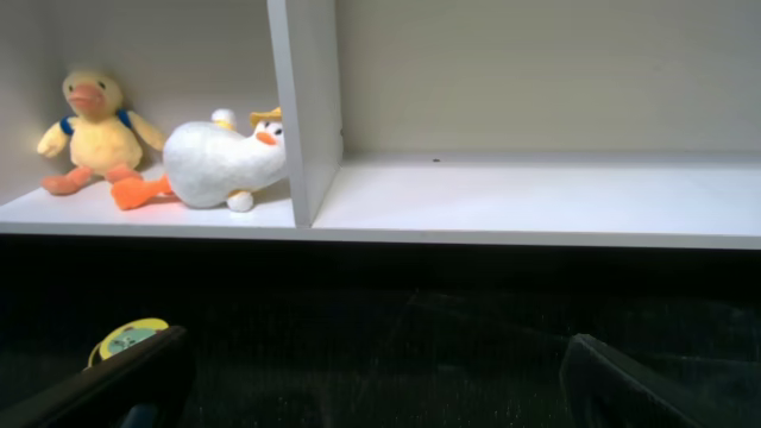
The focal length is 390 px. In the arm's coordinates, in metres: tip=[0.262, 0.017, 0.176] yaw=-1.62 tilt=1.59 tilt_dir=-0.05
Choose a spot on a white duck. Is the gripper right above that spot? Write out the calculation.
White duck: pixel (222, 165)
Where the gripper would land: below the picture
Gap right in the picture: about -0.140 m
Gap up in the picture: about 0.240 m
Picture right, in the arm's axes = (cos(yaw), sin(yaw)) = (cos(-1.62), sin(-1.62)) = (-0.049, -0.999)
Picture up, in the arm's axes = (-sin(yaw), cos(yaw)) = (0.999, -0.049)
Move = gap right * picture right + gap up * picture up = -0.140 * (-0.049, -0.999) + 0.240 * (0.999, -0.049) = (0.247, 0.128) m
New position = tip + move = (0.262, 0.017) + (0.247, 0.128) = (0.509, 0.145) m
Length of the move = sqrt(0.247^2 + 0.128^2) = 0.278 m
Lined up (within 0.02 m)? 0.278 >= 0.02, so no
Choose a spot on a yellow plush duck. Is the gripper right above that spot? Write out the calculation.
Yellow plush duck: pixel (104, 126)
Where the gripper would land: below the picture
Gap right in the picture: about -0.294 m
Gap up in the picture: about 0.321 m
Picture right, in the arm's axes = (cos(yaw), sin(yaw)) = (cos(-1.62), sin(-1.62)) = (-0.049, -0.999)
Picture up, in the arm's axes = (-sin(yaw), cos(yaw)) = (0.999, -0.049)
Move = gap right * picture right + gap up * picture up = -0.294 * (-0.049, -0.999) + 0.321 * (0.999, -0.049) = (0.335, 0.278) m
New position = tip + move = (0.262, 0.017) + (0.335, 0.278) = (0.597, 0.295) m
Length of the move = sqrt(0.335^2 + 0.278^2) = 0.435 m
Lined up (within 0.02 m)? 0.435 >= 0.02, so no
